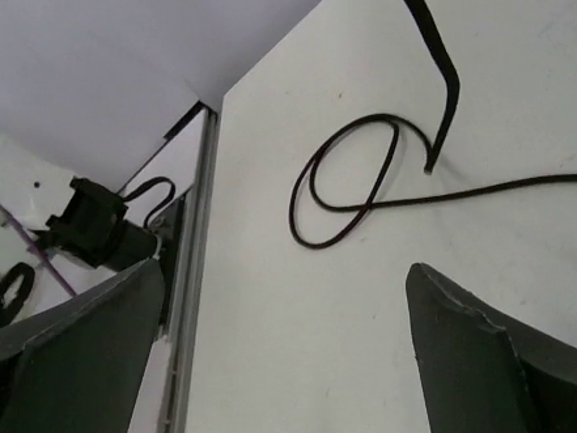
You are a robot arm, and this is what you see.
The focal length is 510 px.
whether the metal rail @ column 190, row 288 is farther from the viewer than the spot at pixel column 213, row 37 Nope
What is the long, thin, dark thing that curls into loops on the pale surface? It looks like a black cord or cable.
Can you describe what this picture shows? A gripper's two dark fingers are over a pale surface with a looped black cord on it, and a metal strip and a black device are off to the left.
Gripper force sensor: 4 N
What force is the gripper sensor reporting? The gripper force sensor reports 4 N.
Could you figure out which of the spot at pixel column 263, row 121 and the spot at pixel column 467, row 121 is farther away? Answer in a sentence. I think the spot at pixel column 263, row 121.
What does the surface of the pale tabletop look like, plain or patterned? Mostly plain, with faint smudges
